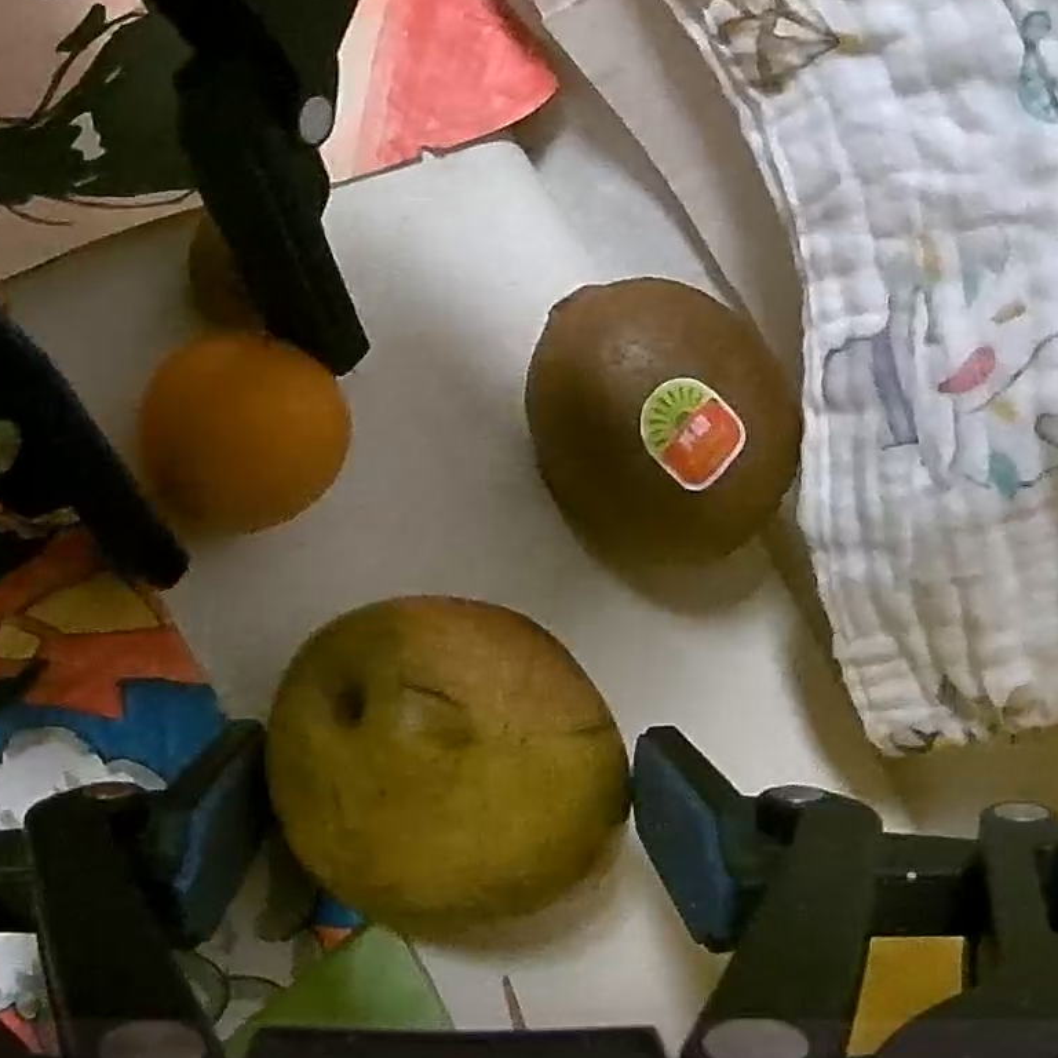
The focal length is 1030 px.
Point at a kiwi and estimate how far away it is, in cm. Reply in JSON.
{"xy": [661, 408], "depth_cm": 20.0}
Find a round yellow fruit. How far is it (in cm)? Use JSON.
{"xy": [447, 762], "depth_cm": 13.6}
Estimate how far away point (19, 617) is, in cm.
15.0
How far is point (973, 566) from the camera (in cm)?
17.7
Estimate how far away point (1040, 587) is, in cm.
17.1
